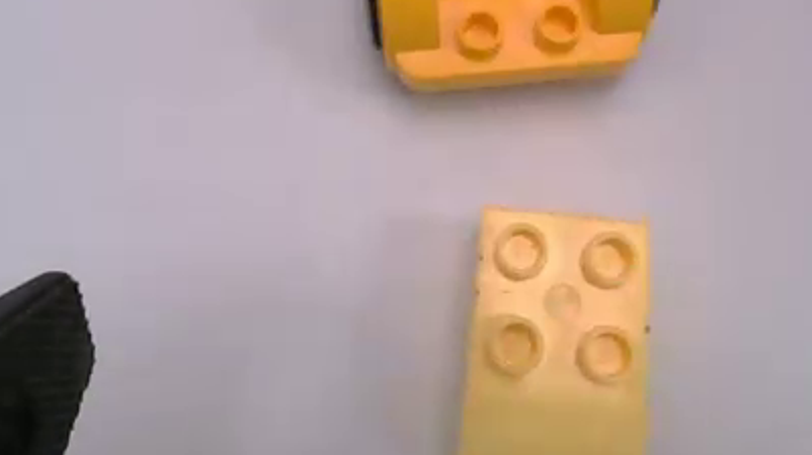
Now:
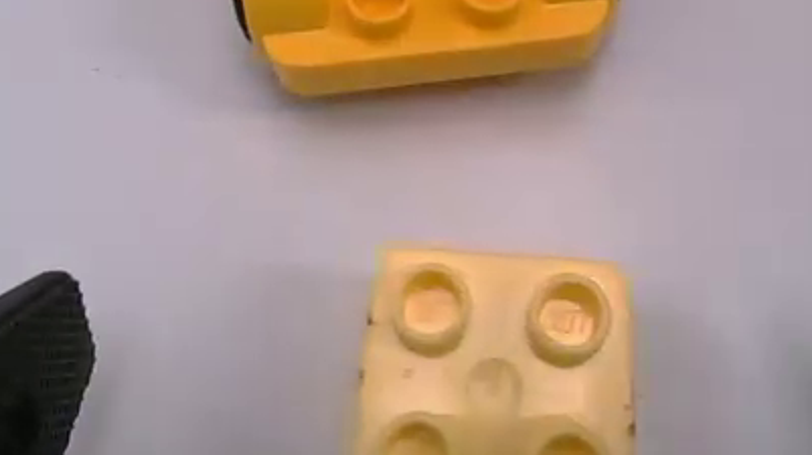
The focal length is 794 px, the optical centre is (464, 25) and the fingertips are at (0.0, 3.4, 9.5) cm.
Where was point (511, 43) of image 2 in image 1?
[573, 63]
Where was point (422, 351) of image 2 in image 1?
[515, 278]
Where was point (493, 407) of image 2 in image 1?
[561, 314]
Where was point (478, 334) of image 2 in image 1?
[552, 268]
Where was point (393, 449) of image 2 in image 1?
[499, 339]
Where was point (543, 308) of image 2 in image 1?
[594, 253]
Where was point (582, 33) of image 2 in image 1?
[624, 57]
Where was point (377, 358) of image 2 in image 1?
[486, 282]
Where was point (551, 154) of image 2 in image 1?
[595, 136]
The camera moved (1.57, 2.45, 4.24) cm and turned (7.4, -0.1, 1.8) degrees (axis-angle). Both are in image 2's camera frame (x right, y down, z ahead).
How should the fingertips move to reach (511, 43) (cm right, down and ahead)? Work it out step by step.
Same point in image 1: (573, 63)
Lens distortion: small
Without the rotation = (573, 63) rotated by (-7.4, 0.1, -1.8) degrees = (579, 163)
Disparity in y = 163 - 43 = 120 px
Pixels from centre = 163 - 25 = 138 px
Depth = (focal length * move down - pixels from centre * move ahead) / disparity = (794 * 2.45 - 138 * 4.24) / 120 = (1945.3 - 585.12) / 120 = 1360.18 / 120 = 11.3 cm
Right of the camera = (x - centre x) * depth / focal length = (511 - 464) * 11.3 / 794 = 0.7 cm
Down from the camera = (y - centre y) * depth / focal length = (43 - 25) * 11.3 / 794 = 0.3 cm
From the fingertips = (right, down, depth) - fingertips = (0.7, 0.3, 11.3) - (0.0, 3.4, 9.5) = (0.7, -3.1, 1.8) cm
Between the fingers? no
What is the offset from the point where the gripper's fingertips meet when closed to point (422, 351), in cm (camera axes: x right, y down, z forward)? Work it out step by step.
Same point in image 1: (515, 278)
Lens distortion: small
Without the rotation = (515, 278) rotated by (-7.4, 0.1, -1.8) degrees = (529, 395)
Disparity in x = 529 - 422 = 107 px
Pixels from centre = 529 - 464 = 65 px
Depth = (focal length * move right - pixels from centre * move ahead) / disparity = (794 * 1.57 - 65 * 4.24) / 107 = (1246.58 - 275.6) / 107 = 970.98 / 107 = 9.1 cm
Right of the camera = (x - centre x) * depth / focal length = (422 - 464) * 9.1 / 794 = -0.5 cm
Down from the camera = (y - centre y) * depth / focal length = (351 - 25) * 9.1 / 794 = 3.7 cm
From the fingertips = (right, down, depth) - fingertips = (-0.5, 3.7, 9.1) - (0.0, 3.4, 9.5) = (-0.5, 0.3, -0.4) cm
Between the fingers? yes
